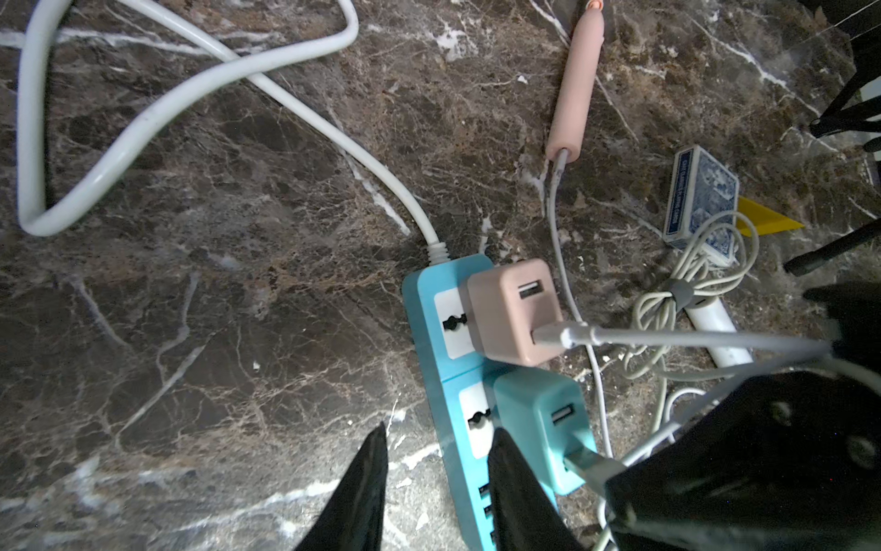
1. i need the depth for the yellow block
Tell me briefly.
I'd estimate 29.4 cm.
2. In which direction and by how much should the end effector translate sideways to align with the yellow block? Tell me briefly.
I'd say 32.1 cm to the right.
